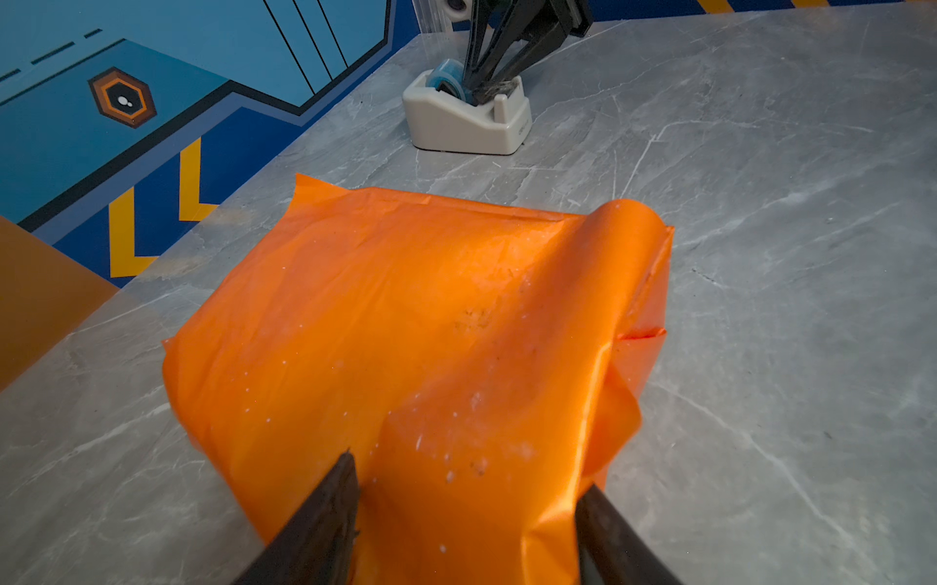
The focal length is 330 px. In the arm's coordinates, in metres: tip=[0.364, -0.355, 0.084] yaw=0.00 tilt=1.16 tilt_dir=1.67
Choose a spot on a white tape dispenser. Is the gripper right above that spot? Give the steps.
White tape dispenser: pixel (456, 126)
Where the gripper would land: (459, 472)
Error right in the image ≈ -0.011 m
Error up in the image ≈ 0.277 m
Image right, in the arm's axes = (cos(yaw), sin(yaw)) = (cos(0.00), sin(0.00)) = (1.000, 0.000)
Image up, in the arm's axes = (-sin(yaw), cos(yaw)) = (0.000, 1.000)
Move = error right × image right + error up × image up = -0.011 × (1.000, 0.000) + 0.277 × (0.000, 1.000) = (-0.011, 0.277) m
Target = tip + move = (0.364, -0.355) + (-0.011, 0.277) = (0.353, -0.078) m
Distance to move = √((-0.011)² + 0.277²) = 0.277 m
Lined up (within 0.02 m)? 0.277 ≥ 0.02, so no
